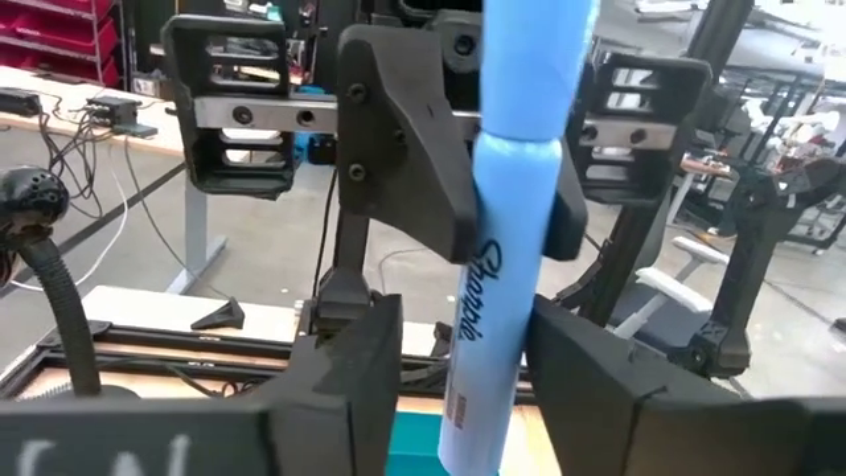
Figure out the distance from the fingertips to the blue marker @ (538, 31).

roughly 6.7 cm

